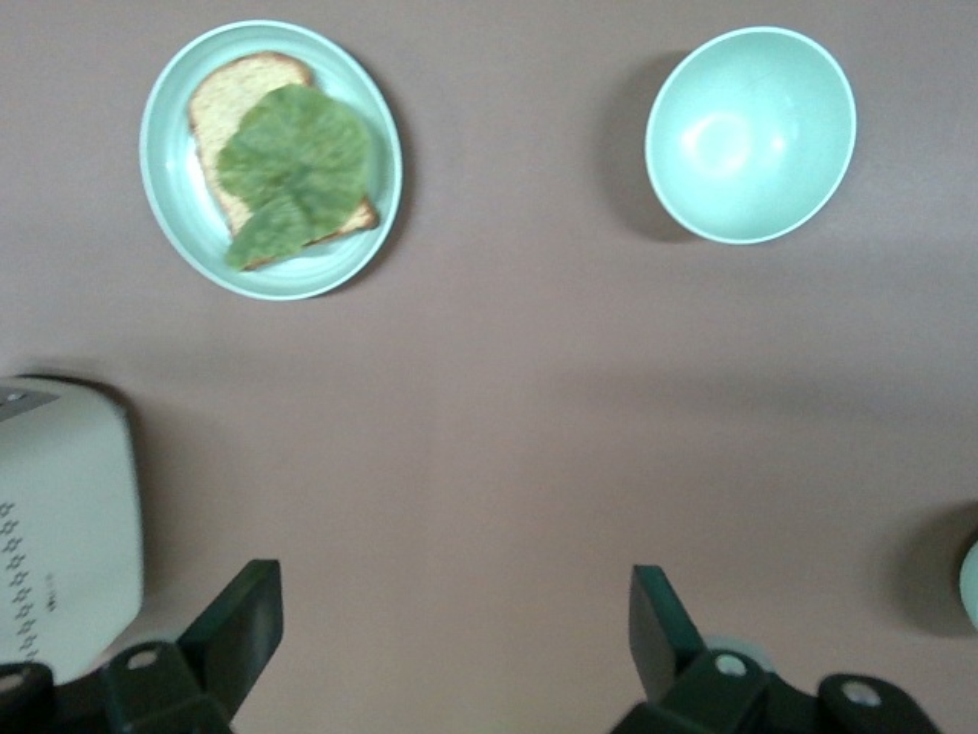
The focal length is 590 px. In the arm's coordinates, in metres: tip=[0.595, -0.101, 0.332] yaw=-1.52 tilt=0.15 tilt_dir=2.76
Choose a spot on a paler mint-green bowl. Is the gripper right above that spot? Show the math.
Paler mint-green bowl: pixel (752, 121)
Where the gripper would land: (507, 357)
Offset right in the image: about 0.179 m
Offset up in the image: about 0.176 m
Image right, in the arm's axes = (cos(yaw), sin(yaw)) = (cos(-1.52), sin(-1.52)) = (0.051, -0.999)
Image up, in the arm's axes = (-sin(yaw), cos(yaw)) = (0.999, 0.051)
Move = offset right * image right + offset up * image up = 0.179 * (0.051, -0.999) + 0.176 * (0.999, 0.051) = (0.185, -0.170) m
Target = tip + move = (0.595, -0.101) + (0.185, -0.170) = (0.780, -0.271) m
Length of the move = sqrt(0.185^2 + (-0.170)^2) = 0.251 m
Lined up (within 0.02 m)? 0.251 >= 0.02, so no
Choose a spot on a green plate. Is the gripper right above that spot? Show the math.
Green plate: pixel (188, 214)
Where the gripper would land: (507, 357)
Offset right in the image: about -0.246 m
Offset up in the image: about 0.120 m
Image right, in the arm's axes = (cos(yaw), sin(yaw)) = (cos(-1.52), sin(-1.52)) = (0.051, -0.999)
Image up, in the arm's axes = (-sin(yaw), cos(yaw)) = (0.999, 0.051)
Move = offset right * image right + offset up * image up = -0.246 * (0.051, -0.999) + 0.120 * (0.999, 0.051) = (0.107, 0.252) m
Target = tip + move = (0.595, -0.101) + (0.107, 0.252) = (0.702, 0.151) m
Length of the move = sqrt(0.107^2 + 0.252^2) = 0.274 m
Lined up (within 0.02 m)? 0.274 >= 0.02, so no
